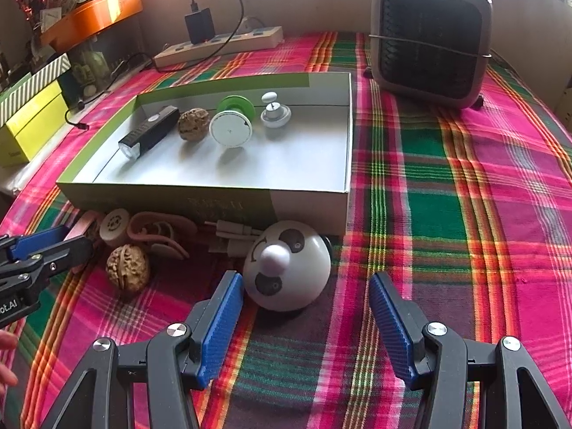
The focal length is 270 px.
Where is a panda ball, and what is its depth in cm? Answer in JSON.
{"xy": [287, 263], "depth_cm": 11.7}
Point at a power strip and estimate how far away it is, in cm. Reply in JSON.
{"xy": [265, 38], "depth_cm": 37.7}
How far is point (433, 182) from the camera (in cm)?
16.8
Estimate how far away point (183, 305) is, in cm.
12.8
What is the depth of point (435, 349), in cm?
6.6
